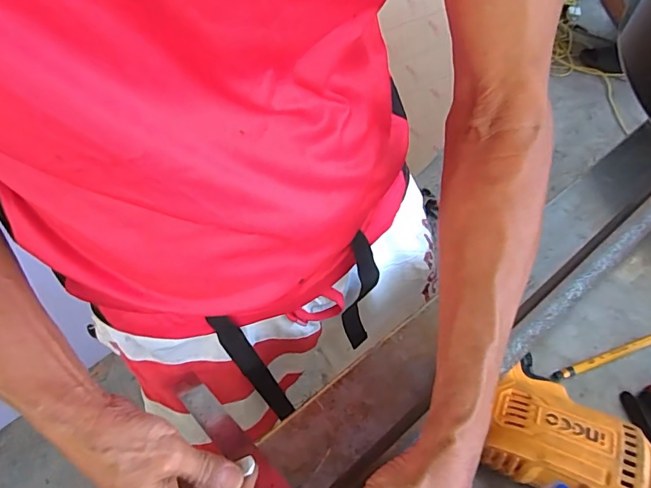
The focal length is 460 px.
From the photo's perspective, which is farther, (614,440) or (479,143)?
(614,440)

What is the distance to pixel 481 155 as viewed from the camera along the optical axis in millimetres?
313

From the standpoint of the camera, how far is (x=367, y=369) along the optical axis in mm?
472

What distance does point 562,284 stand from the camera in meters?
0.43

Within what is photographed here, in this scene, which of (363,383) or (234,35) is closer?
(234,35)

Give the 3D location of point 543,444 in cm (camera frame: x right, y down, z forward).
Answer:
(17.7, 16.2, 35.8)

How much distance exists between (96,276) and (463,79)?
0.959ft

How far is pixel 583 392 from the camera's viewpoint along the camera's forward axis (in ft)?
1.45

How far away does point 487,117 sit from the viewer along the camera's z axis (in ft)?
1.00

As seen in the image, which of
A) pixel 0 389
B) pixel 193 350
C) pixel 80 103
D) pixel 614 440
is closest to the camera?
pixel 80 103

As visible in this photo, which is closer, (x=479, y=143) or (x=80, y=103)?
(x=80, y=103)

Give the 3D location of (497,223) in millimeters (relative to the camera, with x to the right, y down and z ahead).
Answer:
(117, -13, 307)

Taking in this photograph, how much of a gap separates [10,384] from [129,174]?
17.7cm

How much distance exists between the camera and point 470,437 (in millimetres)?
296

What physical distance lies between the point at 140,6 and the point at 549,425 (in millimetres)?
398

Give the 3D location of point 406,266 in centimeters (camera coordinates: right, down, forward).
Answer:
(9.4, 2.7, 52.2)

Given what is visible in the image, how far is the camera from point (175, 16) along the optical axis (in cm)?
18.8

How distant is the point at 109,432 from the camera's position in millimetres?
299

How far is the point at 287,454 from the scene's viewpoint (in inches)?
16.56

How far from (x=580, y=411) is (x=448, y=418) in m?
0.16

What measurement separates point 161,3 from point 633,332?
1.694ft

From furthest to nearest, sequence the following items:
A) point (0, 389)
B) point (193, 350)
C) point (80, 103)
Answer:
point (193, 350) → point (0, 389) → point (80, 103)

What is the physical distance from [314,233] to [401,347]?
20.6 centimetres
